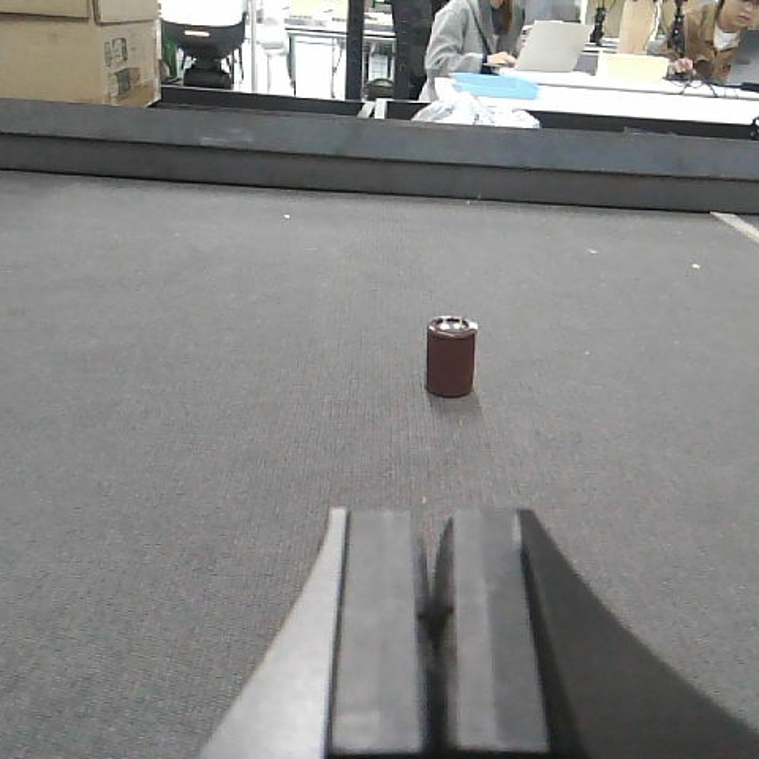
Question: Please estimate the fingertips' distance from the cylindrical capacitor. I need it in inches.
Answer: Something like 13.5 inches.

